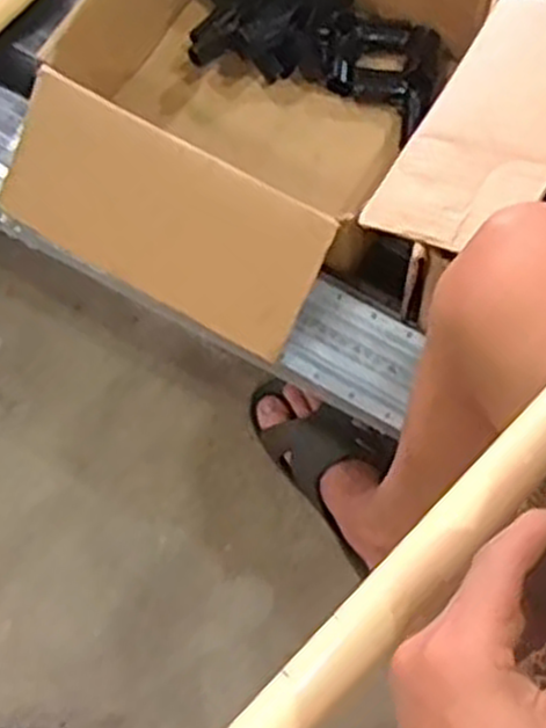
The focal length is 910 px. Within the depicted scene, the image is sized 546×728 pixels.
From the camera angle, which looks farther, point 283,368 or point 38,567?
point 38,567

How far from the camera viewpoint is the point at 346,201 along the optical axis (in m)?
0.895

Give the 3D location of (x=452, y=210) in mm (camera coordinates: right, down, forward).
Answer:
(141, -121, 708)

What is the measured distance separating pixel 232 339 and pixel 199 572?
0.832 ft

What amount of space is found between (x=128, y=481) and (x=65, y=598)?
0.126 m

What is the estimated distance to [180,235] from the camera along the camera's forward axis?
79.7cm

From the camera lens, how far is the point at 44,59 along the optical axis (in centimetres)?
85.4

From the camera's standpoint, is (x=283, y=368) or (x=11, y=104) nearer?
(x=283, y=368)

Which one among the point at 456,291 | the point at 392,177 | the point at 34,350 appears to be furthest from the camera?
the point at 34,350

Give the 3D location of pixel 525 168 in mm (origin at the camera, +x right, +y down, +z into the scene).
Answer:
(196, -151, 691)

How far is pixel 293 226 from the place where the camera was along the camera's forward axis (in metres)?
0.768

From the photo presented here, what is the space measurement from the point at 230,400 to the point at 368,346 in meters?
0.190

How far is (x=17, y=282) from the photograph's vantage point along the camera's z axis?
98.9cm

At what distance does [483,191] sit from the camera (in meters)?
0.698

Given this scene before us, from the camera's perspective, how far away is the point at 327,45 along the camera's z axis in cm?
91.2

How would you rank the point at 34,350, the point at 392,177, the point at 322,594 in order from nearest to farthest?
the point at 392,177
the point at 322,594
the point at 34,350

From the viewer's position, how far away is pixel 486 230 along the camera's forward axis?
0.483 meters

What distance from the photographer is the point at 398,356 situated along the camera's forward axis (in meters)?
0.796

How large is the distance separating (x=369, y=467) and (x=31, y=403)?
0.356 meters

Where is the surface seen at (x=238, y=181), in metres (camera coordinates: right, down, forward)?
(-0.028, -0.155, 0.782)

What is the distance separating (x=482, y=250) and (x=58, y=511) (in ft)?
1.946

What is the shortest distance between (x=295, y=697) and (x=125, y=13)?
2.381 ft

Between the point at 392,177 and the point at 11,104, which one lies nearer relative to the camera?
the point at 392,177
